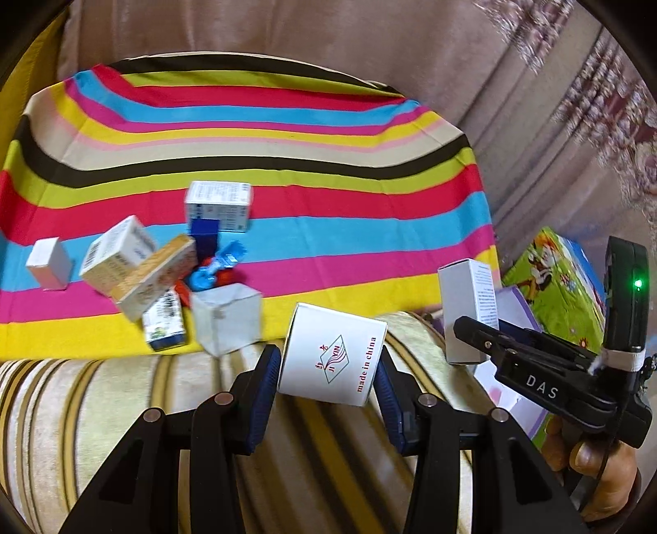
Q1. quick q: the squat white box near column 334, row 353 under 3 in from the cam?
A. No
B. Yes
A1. A

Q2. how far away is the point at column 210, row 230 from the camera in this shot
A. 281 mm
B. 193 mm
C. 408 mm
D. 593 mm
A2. B

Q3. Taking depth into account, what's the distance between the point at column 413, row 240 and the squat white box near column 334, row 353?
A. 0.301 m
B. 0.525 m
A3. A

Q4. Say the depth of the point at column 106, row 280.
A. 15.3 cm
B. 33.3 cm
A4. A

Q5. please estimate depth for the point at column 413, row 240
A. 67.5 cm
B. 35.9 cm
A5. B

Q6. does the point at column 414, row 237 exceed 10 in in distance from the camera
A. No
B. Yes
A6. B

